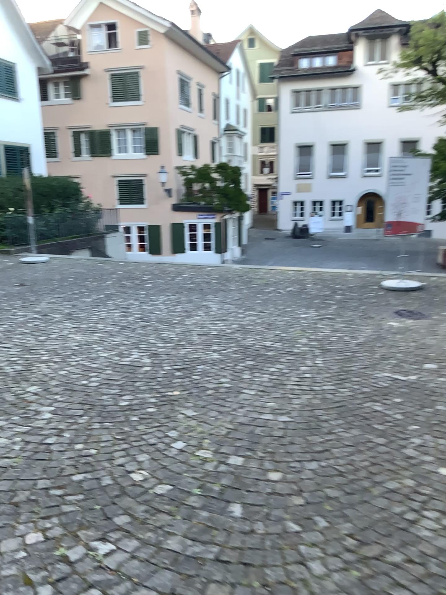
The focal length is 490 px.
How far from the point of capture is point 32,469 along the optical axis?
8.12ft

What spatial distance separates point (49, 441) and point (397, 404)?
7.56 ft

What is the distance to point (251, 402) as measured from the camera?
343 centimetres

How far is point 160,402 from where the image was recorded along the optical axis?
340 centimetres

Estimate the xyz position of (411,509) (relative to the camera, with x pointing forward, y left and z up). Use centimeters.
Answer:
(218, -84, -96)

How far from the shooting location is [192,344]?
4.94 m

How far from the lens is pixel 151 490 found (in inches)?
90.5

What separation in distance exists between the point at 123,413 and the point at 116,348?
5.35ft

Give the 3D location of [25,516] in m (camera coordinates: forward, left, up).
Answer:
(2.09, 0.83, -0.95)

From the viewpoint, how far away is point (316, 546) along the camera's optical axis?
1915 mm

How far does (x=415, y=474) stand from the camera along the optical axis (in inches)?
97.6

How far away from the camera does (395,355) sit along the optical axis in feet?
15.3

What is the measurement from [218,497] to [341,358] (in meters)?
2.59

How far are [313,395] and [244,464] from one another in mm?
1190

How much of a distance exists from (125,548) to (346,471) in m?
1.17

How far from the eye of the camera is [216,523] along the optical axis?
6.75 feet

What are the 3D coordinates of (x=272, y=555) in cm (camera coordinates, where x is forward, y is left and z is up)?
(186, -19, -100)
